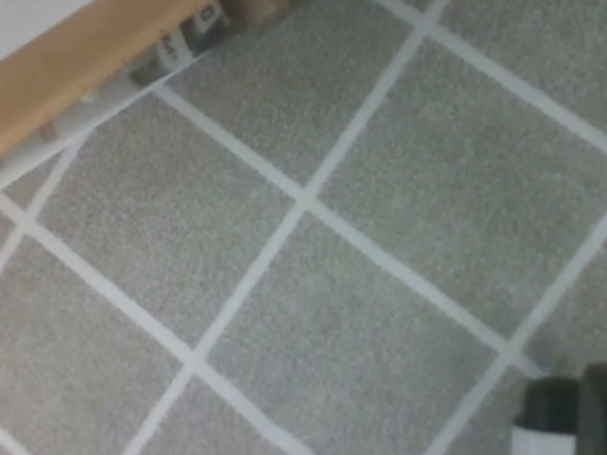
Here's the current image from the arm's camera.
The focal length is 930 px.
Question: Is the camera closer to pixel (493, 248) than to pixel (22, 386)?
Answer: yes

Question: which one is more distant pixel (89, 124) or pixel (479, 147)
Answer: pixel (89, 124)

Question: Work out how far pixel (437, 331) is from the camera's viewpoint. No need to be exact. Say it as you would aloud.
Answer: seventeen centimetres

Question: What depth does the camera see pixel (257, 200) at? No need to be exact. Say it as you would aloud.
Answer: nineteen centimetres

